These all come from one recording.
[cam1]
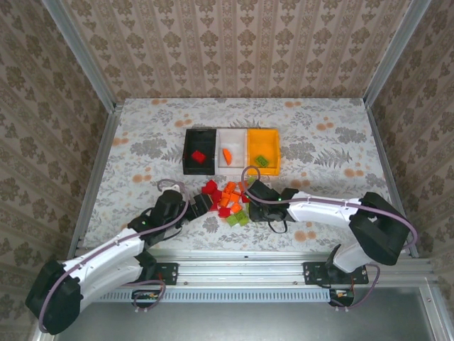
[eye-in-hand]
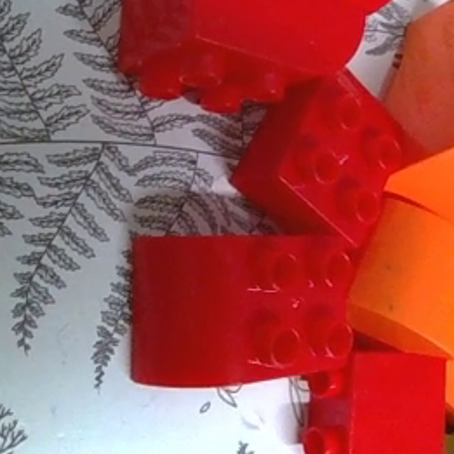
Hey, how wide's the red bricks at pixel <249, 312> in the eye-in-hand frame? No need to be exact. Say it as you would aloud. three centimetres
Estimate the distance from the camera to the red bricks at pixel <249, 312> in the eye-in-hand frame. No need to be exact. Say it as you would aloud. fourteen centimetres
